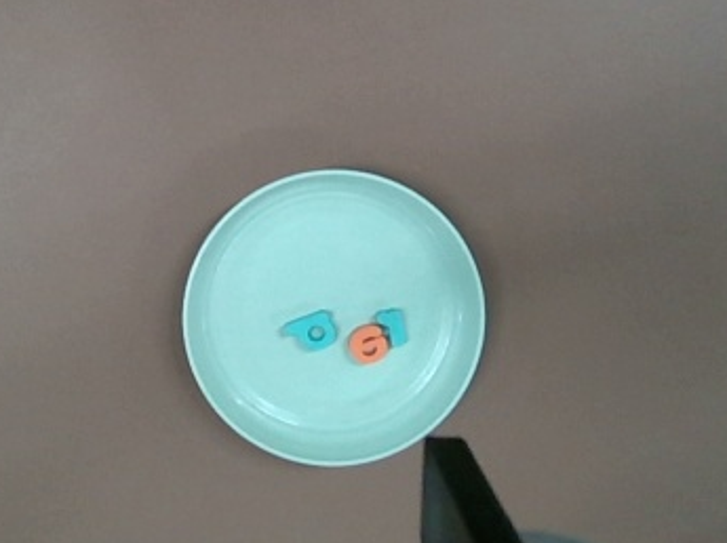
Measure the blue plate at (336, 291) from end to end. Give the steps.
Physical span ≈ 19.8 cm
Opposite edges: (184, 318), (483, 318)
Apparent span = 483 − 184 = 299 px
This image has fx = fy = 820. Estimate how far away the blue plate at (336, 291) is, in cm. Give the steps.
Depth = focal length × physical span / apparent span = 820 × 19.8 / 299 = 54.3 cm
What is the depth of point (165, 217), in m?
0.561
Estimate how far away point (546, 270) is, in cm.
55.7
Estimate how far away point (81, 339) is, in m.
0.567
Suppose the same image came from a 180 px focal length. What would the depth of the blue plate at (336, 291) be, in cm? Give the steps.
Depth = focal length × physical span / apparent span = 180 × 19.8 / 299 = 11.9 cm
